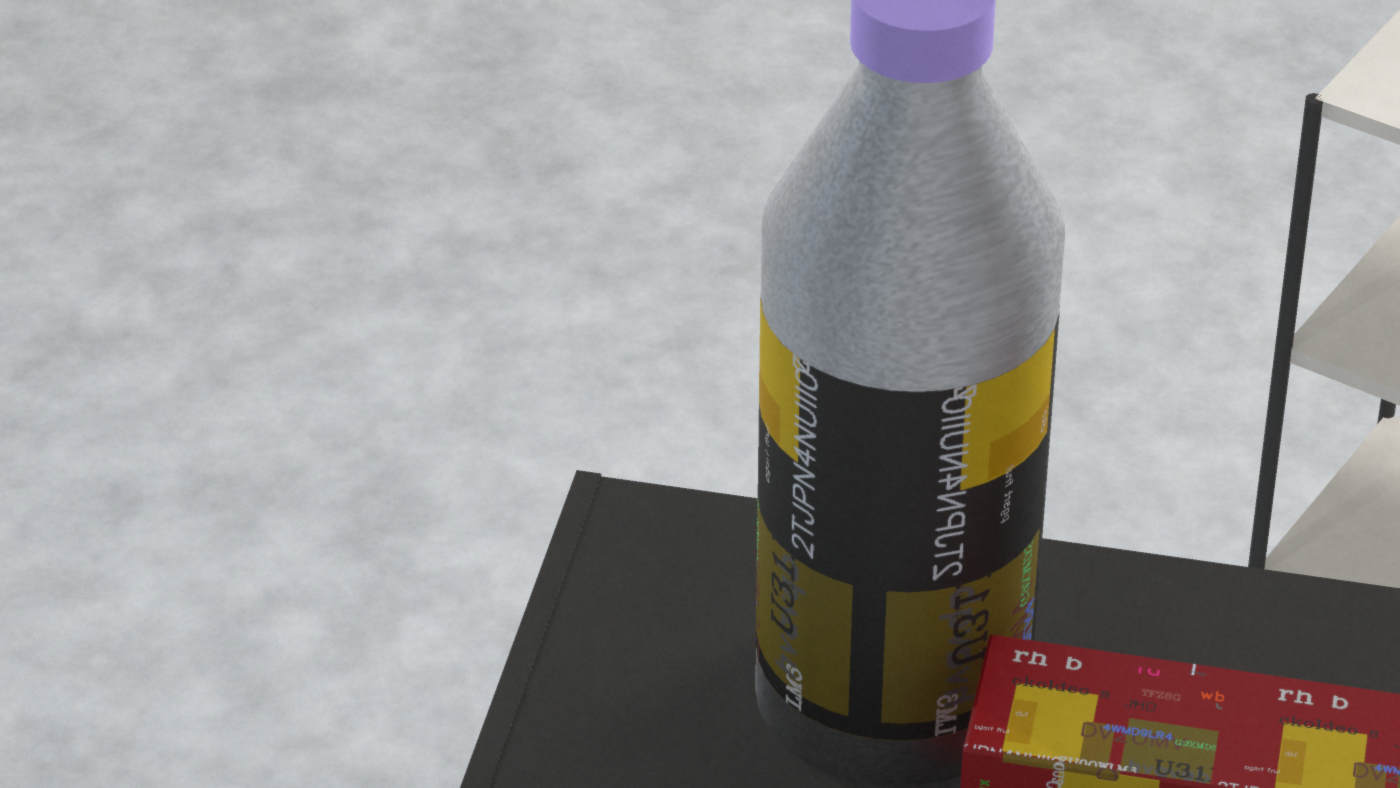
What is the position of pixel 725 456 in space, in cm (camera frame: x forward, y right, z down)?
(308.9, 2.1, 5.0)

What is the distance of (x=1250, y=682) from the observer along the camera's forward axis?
853 millimetres

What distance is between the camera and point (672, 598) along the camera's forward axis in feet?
3.100

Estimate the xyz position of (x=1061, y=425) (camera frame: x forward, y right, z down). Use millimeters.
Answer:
(3120, 295, 26)

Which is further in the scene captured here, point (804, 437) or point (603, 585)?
point (603, 585)

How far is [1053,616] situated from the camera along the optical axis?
940 mm

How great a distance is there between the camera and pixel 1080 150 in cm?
341.6

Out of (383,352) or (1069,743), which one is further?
(383,352)

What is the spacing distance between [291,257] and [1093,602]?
7.868ft

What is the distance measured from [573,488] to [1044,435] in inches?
6.50

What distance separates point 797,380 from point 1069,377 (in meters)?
2.353

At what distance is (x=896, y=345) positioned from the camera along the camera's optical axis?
0.811 meters

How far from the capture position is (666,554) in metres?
0.957

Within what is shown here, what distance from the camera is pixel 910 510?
0.840 meters

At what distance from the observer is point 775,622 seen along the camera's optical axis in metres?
0.884

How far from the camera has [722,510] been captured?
0.970 meters

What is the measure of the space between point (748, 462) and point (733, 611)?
214.3cm

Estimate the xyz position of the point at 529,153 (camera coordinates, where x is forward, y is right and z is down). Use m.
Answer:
(3.412, -0.152, -0.214)

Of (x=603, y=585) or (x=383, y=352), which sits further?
(x=383, y=352)

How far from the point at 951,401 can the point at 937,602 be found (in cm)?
5.8

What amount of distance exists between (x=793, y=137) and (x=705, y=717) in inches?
99.95

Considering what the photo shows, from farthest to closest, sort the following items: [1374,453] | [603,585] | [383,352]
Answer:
[383,352] > [1374,453] > [603,585]

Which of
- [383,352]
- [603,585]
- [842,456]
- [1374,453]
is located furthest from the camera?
[383,352]
